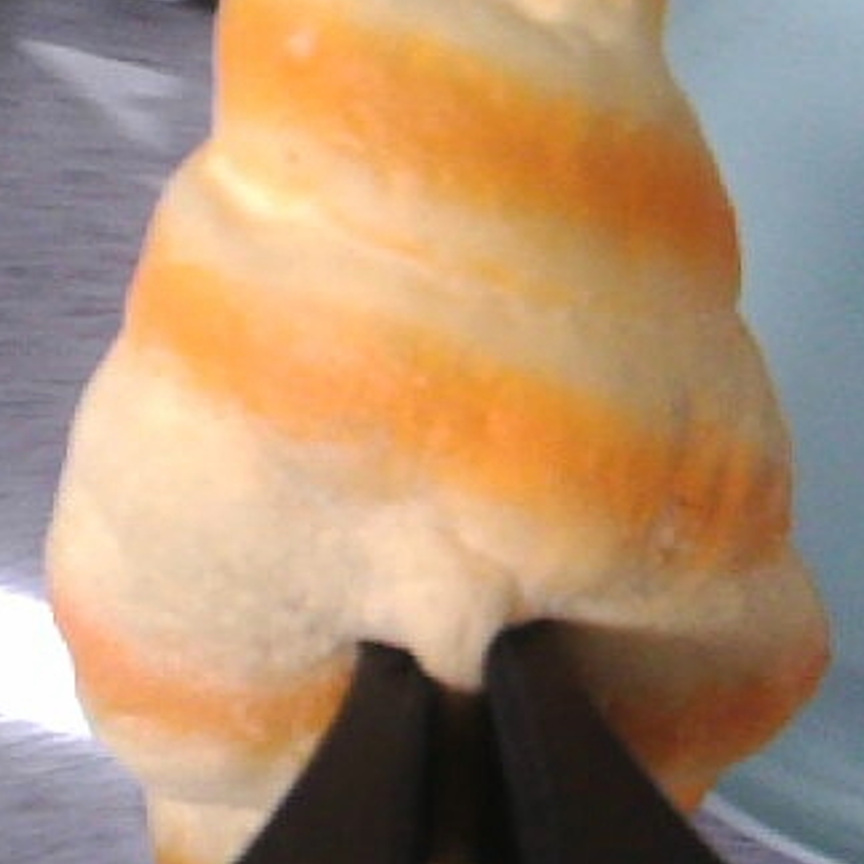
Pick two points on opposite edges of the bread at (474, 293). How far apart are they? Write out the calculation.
Actual span ≈ 5.8 cm
Endpoints: (98, 372), (737, 239)
Apparent span = √((737 − 98)² + (372 − 239)²) = 653 px
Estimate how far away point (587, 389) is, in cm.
10.5
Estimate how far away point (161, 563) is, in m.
0.11
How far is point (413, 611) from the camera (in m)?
0.10
